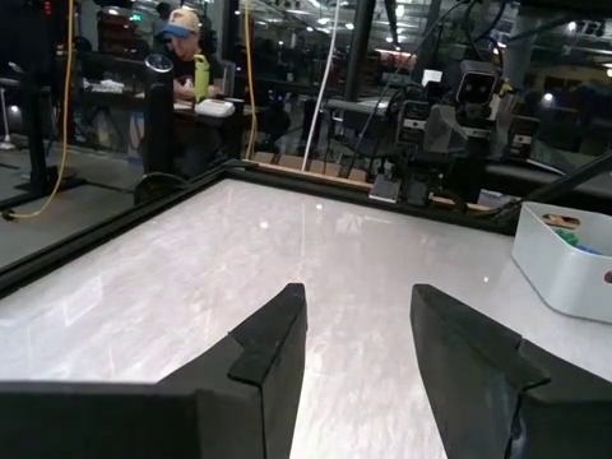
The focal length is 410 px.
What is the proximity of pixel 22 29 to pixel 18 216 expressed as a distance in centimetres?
121.6

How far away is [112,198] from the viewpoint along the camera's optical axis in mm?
2868

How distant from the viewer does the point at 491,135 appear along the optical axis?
54.3 cm

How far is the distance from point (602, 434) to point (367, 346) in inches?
14.51

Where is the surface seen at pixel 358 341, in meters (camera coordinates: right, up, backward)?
(0.052, -0.110, -0.404)

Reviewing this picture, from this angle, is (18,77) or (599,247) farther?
(18,77)

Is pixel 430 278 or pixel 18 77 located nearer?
pixel 430 278

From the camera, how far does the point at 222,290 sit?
45.4cm

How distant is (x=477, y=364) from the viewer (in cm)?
6.8

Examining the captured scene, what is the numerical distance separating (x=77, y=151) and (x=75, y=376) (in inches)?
148.63

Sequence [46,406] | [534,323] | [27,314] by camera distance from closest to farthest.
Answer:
[46,406]
[27,314]
[534,323]

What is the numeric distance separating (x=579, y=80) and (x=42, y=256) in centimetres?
336.7

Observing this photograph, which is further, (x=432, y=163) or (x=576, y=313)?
(x=432, y=163)

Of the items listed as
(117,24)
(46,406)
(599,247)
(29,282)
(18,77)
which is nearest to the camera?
(46,406)

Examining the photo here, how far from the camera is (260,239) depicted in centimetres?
59.1

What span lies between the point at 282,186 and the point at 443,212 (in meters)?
0.315

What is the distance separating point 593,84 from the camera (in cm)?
279.1

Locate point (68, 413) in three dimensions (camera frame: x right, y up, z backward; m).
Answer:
(-0.021, -0.016, -0.036)

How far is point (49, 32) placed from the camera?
8.517ft

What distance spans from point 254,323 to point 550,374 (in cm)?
5.0

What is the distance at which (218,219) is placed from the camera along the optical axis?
24.79 inches

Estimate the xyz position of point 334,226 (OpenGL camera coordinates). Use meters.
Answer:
(0.047, 0.005, -0.671)

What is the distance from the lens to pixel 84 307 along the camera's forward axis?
0.391 m
